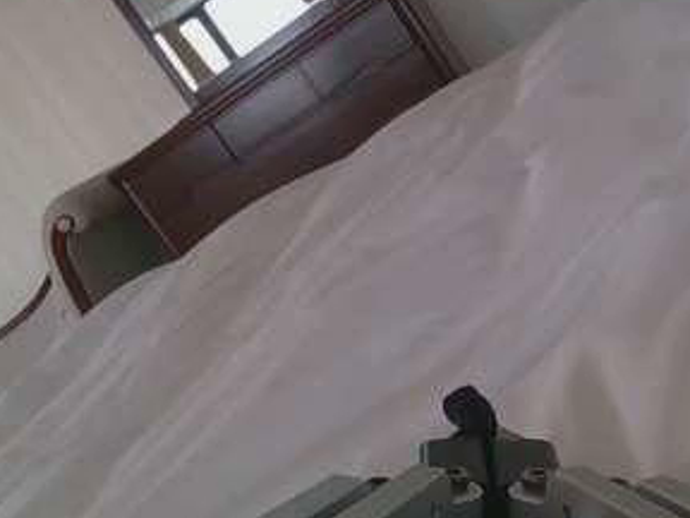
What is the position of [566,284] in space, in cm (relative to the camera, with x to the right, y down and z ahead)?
(9.4, 1.1, 39.1)

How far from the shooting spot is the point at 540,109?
694 millimetres

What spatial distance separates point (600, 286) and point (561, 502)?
0.213 meters

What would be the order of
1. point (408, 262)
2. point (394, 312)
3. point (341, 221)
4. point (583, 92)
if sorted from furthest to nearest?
point (341, 221), point (583, 92), point (408, 262), point (394, 312)

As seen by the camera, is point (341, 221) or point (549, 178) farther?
point (341, 221)

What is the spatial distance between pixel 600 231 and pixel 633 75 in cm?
23.6

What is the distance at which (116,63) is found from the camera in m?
3.537

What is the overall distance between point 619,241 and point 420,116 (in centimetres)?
88.8

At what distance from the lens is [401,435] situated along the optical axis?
14.84 inches

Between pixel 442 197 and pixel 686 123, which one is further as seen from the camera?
pixel 442 197

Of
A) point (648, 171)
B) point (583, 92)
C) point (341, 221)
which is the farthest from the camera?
point (341, 221)

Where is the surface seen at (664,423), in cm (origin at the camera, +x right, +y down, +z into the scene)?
(8.3, 4.3, 23.8)

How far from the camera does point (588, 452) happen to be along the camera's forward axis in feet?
0.860

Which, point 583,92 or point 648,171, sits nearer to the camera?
point 648,171

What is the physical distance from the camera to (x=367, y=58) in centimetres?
292.4

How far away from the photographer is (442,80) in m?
2.907

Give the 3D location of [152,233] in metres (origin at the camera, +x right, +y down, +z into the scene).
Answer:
(-0.645, -0.087, 3.265)

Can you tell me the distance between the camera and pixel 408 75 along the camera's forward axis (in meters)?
2.920

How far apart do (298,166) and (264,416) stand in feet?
8.570

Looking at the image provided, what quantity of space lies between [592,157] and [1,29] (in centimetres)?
344.6

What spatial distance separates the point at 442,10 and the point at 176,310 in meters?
2.584

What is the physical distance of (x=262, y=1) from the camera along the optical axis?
11.060ft

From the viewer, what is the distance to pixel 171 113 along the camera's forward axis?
356.3 centimetres
